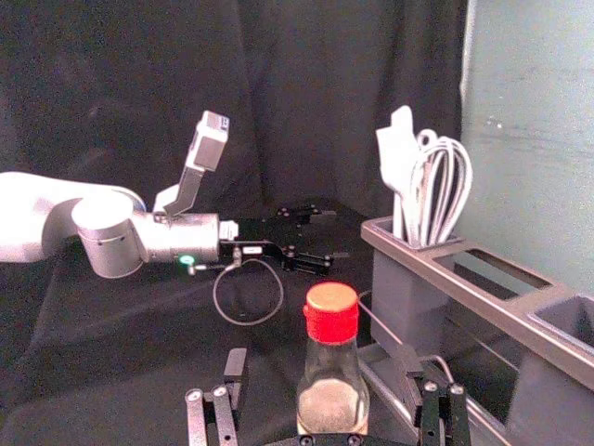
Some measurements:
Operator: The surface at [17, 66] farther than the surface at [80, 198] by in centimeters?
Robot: 24.2cm
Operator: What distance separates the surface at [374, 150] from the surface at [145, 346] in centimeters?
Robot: 69.4cm
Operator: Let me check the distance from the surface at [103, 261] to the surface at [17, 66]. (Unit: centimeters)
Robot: 50.9cm
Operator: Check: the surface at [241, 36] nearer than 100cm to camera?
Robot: Yes
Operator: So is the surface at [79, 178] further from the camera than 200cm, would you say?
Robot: No
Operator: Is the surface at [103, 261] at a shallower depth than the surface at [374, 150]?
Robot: Yes
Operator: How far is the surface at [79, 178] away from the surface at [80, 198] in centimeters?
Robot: 39.8cm
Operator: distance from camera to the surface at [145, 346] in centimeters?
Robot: 42.3cm
